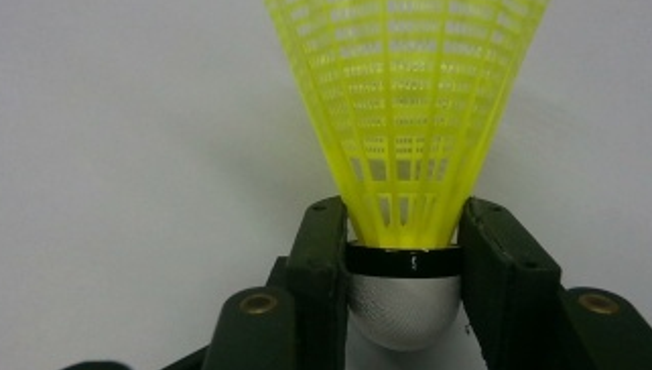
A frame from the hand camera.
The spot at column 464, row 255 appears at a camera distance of 8.4 cm.
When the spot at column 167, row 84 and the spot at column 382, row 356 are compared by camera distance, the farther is the spot at column 167, row 84.
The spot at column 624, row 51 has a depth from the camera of 15.2 cm.
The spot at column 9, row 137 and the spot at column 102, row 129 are 2.5 cm apart.
